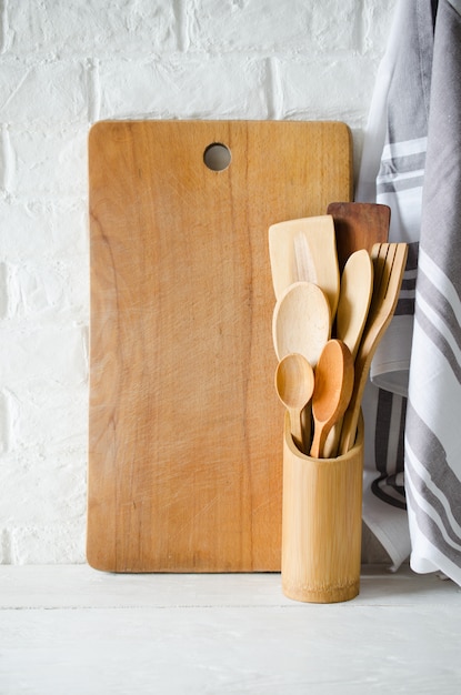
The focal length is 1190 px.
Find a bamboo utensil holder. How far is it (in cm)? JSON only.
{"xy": [322, 523], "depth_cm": 106.8}
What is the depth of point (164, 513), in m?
1.170
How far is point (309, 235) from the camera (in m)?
1.115
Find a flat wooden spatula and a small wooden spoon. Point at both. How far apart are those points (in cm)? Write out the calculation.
Flat wooden spatula: pixel (304, 255), depth: about 111.8 cm
Small wooden spoon: pixel (330, 391), depth: about 105.8 cm
Gap across the image: about 12.7 cm
Depth gap = 111.8 - 105.8 = 6.0 cm
Total distance = sqrt(gap across the image^2 + depth gap^2) = sqrt(12.7^2 + 6.0^2) = 14.0 cm
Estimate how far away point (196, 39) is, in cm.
119.6
